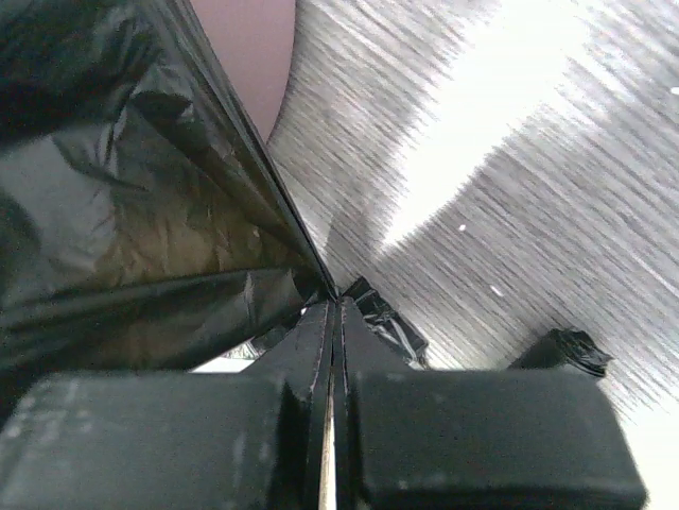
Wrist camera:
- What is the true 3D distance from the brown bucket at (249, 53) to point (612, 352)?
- about 0.144 m
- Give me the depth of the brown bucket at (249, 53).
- about 0.139 m
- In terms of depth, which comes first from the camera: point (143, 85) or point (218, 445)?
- point (218, 445)
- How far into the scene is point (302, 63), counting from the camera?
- about 0.132 m
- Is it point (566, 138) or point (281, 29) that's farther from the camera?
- point (281, 29)
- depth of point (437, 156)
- about 0.121 m
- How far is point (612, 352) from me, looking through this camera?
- about 0.114 m
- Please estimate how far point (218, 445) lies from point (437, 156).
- about 0.106 m
